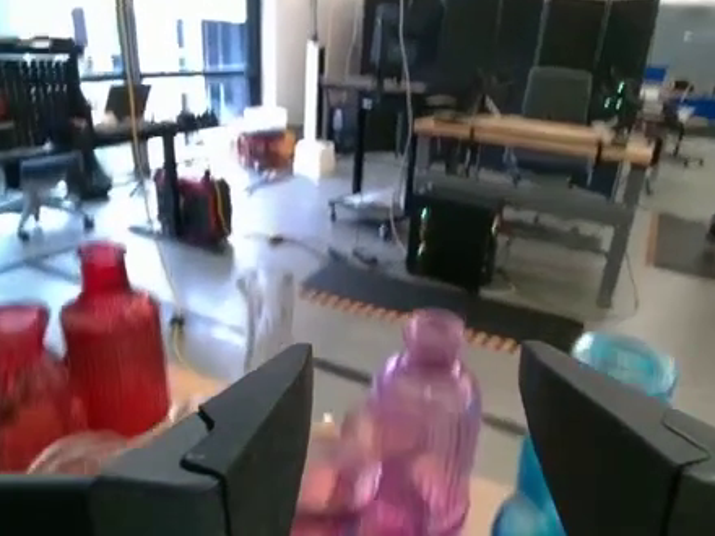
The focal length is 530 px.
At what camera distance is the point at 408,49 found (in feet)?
11.45

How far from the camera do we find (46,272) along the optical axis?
9.054ft

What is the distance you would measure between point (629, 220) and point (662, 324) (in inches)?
22.08

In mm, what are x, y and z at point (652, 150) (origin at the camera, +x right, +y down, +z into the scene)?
(1498, -598, 2628)

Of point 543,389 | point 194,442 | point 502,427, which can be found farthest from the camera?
point 502,427

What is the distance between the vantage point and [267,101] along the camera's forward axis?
5.26 metres

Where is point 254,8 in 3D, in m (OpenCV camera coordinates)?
(-0.962, -2.428, 4.974)

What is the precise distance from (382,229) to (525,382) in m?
3.57

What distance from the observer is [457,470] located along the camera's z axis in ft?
0.86

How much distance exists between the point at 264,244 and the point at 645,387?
10.690 feet

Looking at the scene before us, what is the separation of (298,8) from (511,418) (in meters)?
4.43

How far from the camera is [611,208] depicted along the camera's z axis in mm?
2737

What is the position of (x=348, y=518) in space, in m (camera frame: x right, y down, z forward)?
(-0.003, 0.101, 0.210)

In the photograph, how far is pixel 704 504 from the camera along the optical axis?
5.5cm

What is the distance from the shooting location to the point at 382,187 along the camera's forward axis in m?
3.93

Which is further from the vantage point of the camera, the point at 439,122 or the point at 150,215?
the point at 150,215

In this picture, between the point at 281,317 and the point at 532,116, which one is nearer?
the point at 281,317

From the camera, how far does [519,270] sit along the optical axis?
126.16 inches

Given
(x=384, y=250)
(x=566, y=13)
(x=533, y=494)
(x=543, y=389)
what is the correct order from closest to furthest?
1. (x=543, y=389)
2. (x=533, y=494)
3. (x=384, y=250)
4. (x=566, y=13)

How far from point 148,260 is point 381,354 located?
1.57 metres

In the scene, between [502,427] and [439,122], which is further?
[439,122]

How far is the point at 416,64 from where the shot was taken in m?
3.53

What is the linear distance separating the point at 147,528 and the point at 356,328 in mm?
2435
